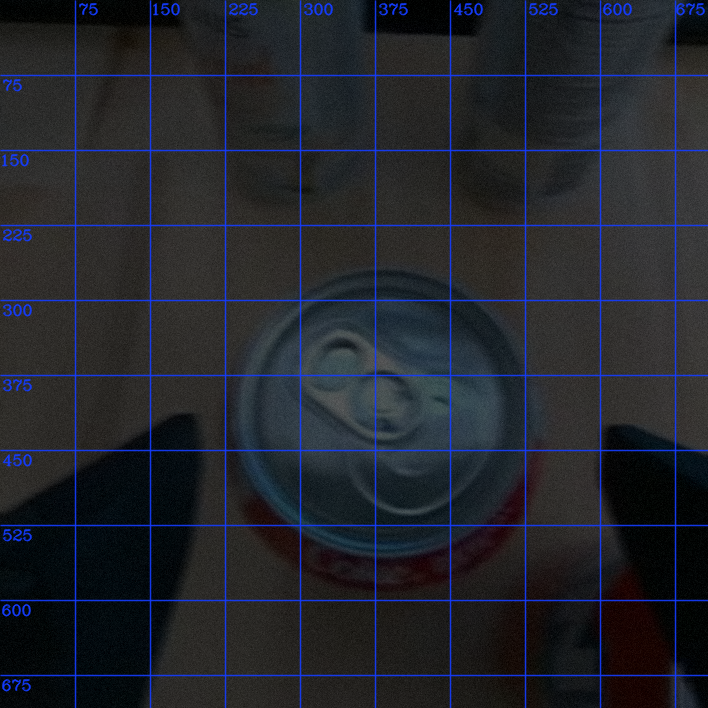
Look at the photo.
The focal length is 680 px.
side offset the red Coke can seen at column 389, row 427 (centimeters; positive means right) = -0.3
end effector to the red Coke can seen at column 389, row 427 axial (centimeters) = 1.3
